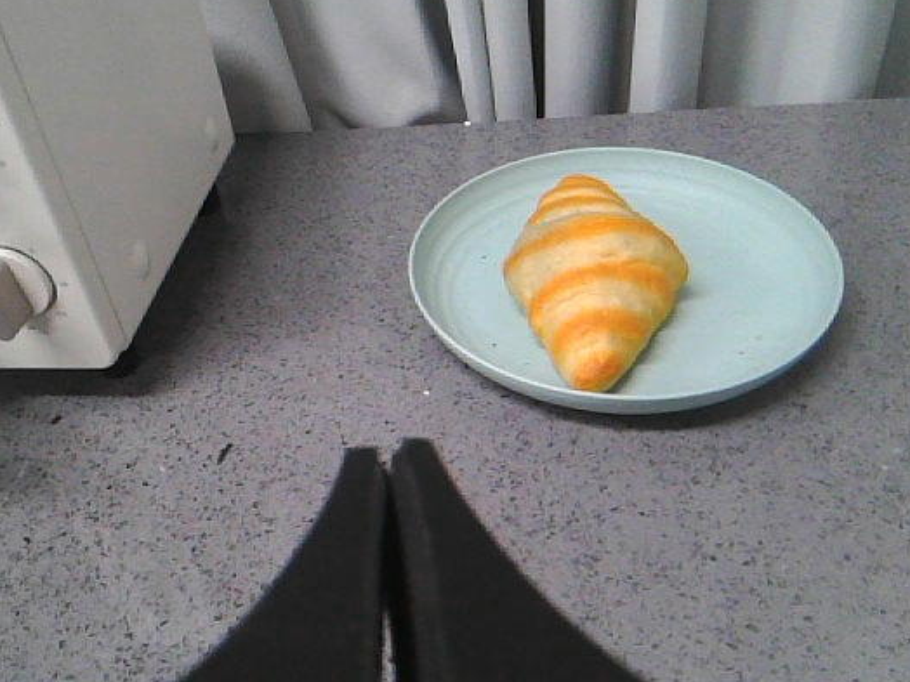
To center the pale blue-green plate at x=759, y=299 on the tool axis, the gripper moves 17.7 centimetres to the right and 8.2 centimetres down.
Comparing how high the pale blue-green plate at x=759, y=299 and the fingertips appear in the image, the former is higher.
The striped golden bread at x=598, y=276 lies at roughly 37.6 centimetres from the camera.
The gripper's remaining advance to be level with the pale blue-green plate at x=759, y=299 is 27.5 centimetres.
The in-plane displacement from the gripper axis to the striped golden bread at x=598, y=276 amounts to 9.3 centimetres to the right and 6.1 centimetres down.
